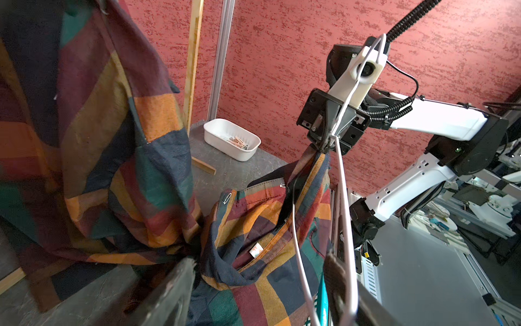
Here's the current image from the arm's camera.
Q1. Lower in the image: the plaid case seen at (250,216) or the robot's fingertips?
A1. the robot's fingertips

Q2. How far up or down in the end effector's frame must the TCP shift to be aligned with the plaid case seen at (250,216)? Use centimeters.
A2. down 9.3

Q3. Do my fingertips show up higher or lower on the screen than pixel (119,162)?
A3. lower

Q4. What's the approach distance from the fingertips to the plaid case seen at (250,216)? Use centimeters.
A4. 13.5

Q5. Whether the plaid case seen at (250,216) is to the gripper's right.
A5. no

